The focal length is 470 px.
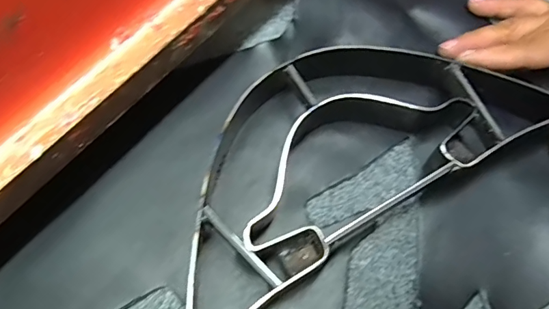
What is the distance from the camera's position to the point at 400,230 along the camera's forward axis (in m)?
0.29

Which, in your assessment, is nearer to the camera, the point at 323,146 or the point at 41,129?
the point at 41,129

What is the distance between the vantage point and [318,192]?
30.2 cm

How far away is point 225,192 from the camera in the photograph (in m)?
0.30

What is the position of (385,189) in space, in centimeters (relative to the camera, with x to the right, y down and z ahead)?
(7.2, 2.3, 30.6)

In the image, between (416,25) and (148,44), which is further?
(416,25)

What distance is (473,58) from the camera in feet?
1.02

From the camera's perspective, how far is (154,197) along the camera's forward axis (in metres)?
0.29

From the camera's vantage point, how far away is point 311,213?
29.6cm

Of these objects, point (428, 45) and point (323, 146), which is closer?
point (323, 146)

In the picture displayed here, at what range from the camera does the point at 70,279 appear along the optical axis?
0.26m

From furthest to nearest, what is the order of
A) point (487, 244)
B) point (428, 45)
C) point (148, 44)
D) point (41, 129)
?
1. point (428, 45)
2. point (487, 244)
3. point (148, 44)
4. point (41, 129)

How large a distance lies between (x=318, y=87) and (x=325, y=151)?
0.172 feet

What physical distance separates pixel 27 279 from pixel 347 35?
26.8cm

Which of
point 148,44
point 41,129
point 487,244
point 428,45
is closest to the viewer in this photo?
point 41,129

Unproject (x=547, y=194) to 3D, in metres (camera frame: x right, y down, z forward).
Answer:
(0.174, 0.026, 0.303)

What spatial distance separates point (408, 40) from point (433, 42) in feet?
0.06

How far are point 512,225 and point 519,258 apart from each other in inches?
0.84

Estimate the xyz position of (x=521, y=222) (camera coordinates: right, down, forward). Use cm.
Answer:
(15.4, 4.3, 29.6)

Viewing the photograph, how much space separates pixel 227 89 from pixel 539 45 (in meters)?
0.20

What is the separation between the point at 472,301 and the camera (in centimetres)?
27.7

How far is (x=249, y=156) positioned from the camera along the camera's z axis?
12.16 inches

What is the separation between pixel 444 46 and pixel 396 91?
4.9cm
